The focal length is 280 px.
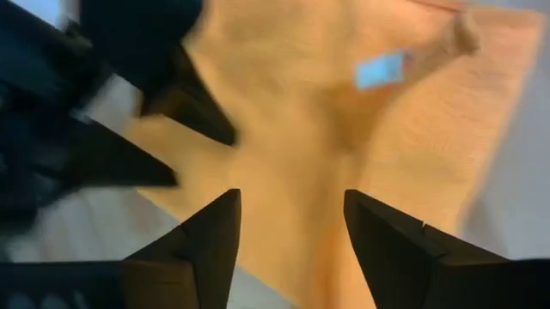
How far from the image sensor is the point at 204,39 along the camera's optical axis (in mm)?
204

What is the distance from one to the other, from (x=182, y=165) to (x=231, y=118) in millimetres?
58

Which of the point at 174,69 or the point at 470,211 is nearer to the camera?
the point at 174,69

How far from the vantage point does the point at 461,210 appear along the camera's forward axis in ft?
0.473

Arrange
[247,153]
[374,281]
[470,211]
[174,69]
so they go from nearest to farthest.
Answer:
[374,281]
[174,69]
[470,211]
[247,153]

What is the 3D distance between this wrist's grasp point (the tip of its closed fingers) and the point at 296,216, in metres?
0.080

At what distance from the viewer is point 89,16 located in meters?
0.104

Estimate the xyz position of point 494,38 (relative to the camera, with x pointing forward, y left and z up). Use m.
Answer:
(0.135, -0.108, 0.058)

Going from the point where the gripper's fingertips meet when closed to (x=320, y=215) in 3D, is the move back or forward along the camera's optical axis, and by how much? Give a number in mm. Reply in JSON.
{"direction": "forward", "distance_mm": 69}

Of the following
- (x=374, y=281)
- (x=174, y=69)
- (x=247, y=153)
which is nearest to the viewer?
(x=374, y=281)

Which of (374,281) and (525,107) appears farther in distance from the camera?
(525,107)

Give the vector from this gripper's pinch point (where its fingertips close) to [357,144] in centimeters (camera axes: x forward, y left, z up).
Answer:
(5.2, -3.8, 2.5)

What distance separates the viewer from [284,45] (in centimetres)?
18.1

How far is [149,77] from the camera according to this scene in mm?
116

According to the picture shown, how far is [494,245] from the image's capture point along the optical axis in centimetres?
14.7

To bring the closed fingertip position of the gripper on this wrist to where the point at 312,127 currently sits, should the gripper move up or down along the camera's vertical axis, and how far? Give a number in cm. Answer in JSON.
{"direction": "up", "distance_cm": 3.6}

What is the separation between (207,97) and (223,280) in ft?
0.355

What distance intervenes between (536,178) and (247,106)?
16.6 centimetres

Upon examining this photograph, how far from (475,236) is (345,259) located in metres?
0.071

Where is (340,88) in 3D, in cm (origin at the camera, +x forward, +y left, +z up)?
(16.4, -3.9, 3.9)

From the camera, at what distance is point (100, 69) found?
0.134m

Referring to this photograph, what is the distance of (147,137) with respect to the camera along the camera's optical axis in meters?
0.237

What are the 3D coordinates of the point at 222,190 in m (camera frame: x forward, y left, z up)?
(0.210, 0.039, -0.027)

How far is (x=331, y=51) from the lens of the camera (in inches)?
6.64

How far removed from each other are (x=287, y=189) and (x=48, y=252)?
0.335 meters

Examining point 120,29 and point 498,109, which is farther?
point 498,109

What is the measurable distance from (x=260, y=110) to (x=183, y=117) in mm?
57
